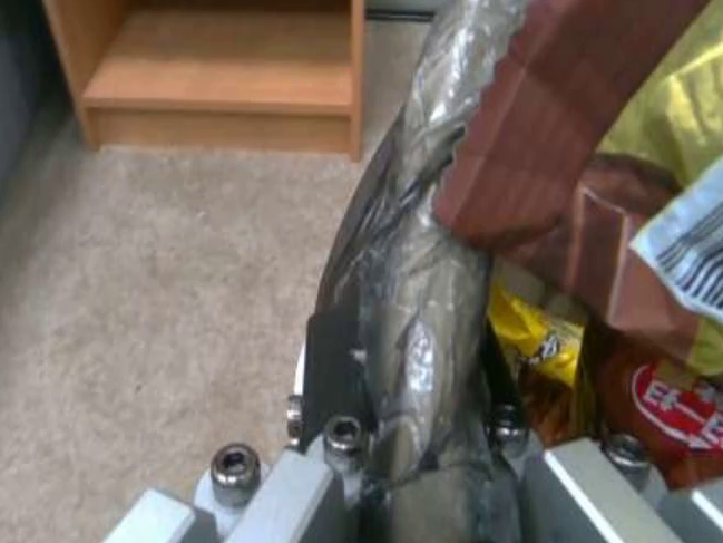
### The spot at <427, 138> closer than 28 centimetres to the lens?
Yep.

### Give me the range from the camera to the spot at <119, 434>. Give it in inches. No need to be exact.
21 inches.

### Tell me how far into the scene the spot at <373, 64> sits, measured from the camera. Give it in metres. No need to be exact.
0.91 metres.

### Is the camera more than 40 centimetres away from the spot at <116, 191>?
Yep.

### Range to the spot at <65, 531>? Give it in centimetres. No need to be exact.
47 centimetres.

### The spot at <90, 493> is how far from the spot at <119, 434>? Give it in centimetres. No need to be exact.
5 centimetres.

